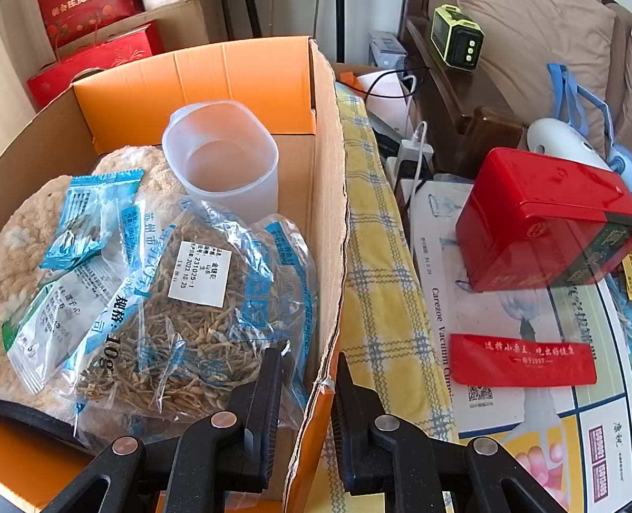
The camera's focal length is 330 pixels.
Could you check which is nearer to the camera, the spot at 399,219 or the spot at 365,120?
spot at 399,219
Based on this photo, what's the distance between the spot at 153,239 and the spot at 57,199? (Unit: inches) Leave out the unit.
4.8
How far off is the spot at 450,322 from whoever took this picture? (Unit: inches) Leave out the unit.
10.5
